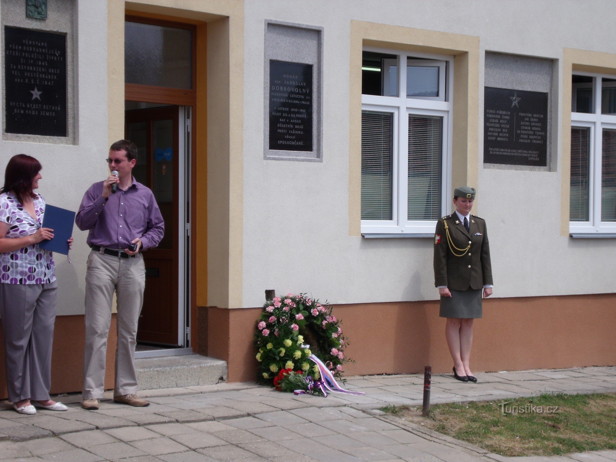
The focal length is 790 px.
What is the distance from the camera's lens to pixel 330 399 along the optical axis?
6.48 metres

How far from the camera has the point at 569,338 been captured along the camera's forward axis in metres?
9.01

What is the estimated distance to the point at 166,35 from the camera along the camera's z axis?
728 centimetres

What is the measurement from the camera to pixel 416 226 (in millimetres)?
8289

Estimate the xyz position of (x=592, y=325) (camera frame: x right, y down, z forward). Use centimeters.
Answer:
(329, 109, 916)

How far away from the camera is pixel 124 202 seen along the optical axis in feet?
19.3

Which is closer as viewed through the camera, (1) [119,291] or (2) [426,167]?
(1) [119,291]

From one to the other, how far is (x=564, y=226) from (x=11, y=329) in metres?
6.09

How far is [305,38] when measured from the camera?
7438mm

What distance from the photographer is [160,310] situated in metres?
7.70

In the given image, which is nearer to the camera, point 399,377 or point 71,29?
point 71,29

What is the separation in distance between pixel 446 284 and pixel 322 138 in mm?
1851

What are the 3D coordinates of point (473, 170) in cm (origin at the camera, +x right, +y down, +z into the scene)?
(175, -64, 837)

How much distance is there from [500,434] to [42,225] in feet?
11.9

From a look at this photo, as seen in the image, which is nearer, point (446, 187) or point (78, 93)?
point (78, 93)

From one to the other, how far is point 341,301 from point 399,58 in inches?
104

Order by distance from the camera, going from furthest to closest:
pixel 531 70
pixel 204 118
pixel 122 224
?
pixel 531 70 → pixel 204 118 → pixel 122 224

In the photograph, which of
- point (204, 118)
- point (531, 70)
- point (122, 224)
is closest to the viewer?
point (122, 224)

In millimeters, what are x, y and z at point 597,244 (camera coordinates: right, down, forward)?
(3346, 151, 9172)

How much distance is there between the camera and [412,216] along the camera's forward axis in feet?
27.4

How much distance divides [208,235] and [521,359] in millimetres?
3796

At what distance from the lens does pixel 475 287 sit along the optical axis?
776 centimetres

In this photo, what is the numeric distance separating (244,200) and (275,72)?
4.01 feet
